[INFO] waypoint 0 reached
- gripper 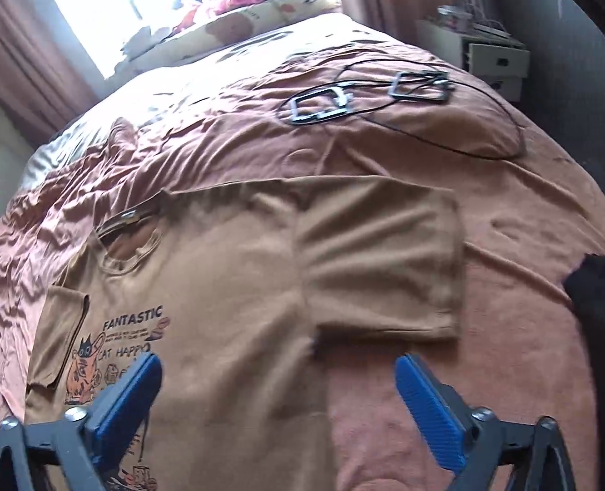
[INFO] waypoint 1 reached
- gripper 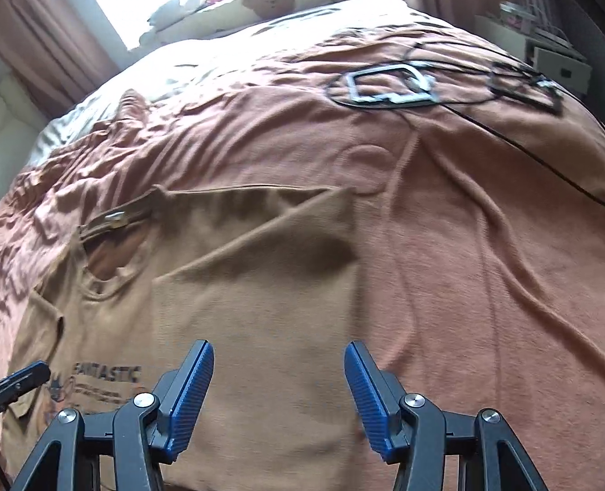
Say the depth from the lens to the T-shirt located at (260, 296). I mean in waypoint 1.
That's 7.2 inches.

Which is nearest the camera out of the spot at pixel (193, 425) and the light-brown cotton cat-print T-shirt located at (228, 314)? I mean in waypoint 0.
The spot at pixel (193, 425) sits closer.

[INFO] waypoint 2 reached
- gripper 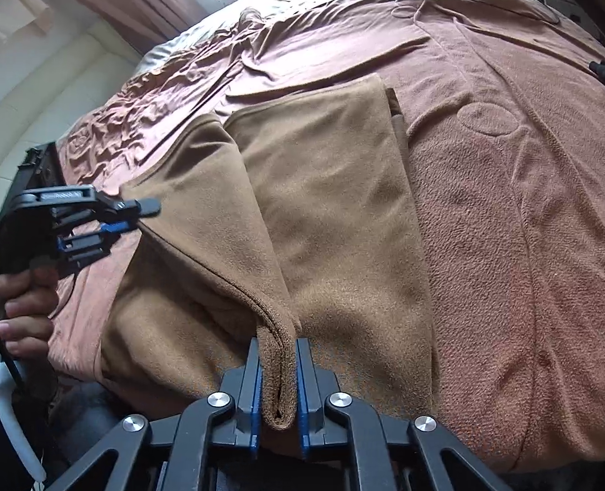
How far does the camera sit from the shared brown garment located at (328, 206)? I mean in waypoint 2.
It's about 7.2 inches away.

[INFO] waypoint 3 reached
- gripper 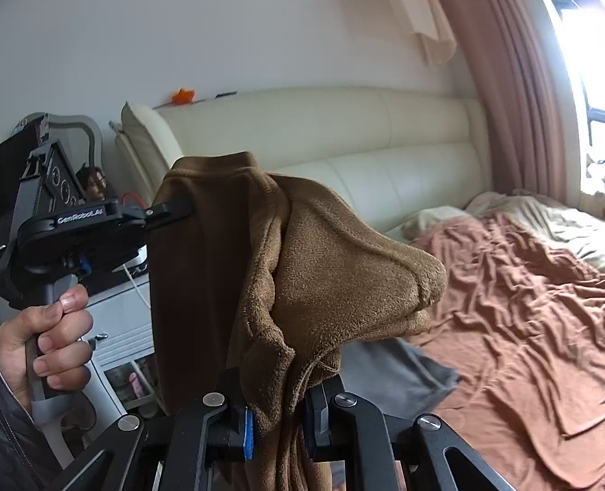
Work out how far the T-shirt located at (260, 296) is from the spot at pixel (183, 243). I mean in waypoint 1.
Roughly 3.6 inches in a straight line.

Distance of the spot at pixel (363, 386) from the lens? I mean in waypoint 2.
The camera is 4.6 inches from the spot at pixel (363, 386).

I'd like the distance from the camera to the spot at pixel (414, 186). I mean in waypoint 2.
7.0 inches or so.

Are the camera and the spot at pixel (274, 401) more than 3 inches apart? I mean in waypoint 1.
Yes

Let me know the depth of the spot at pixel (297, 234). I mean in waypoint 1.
It's 7.5 inches away.

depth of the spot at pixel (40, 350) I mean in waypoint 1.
Close to 8.4 inches.

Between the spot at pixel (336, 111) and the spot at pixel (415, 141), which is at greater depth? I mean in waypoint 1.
The spot at pixel (336, 111) is the more distant one.

